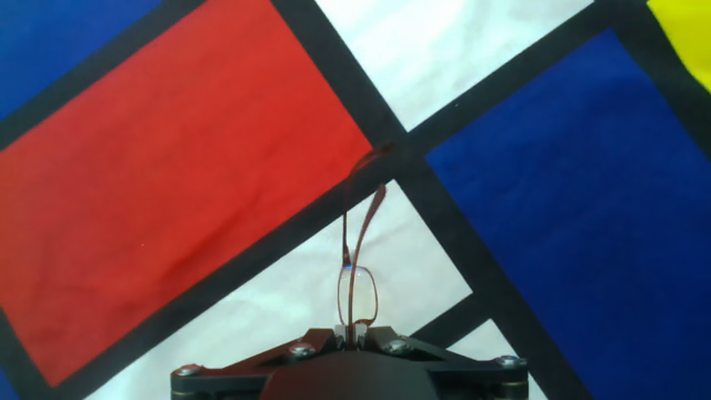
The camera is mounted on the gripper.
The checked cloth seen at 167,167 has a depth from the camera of 37.3 centimetres.
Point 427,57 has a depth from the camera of 36.3 centimetres.
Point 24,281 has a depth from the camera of 37.6 centimetres.
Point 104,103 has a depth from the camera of 37.8 centimetres.
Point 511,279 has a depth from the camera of 35.1 centimetres.
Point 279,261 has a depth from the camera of 36.3 centimetres.
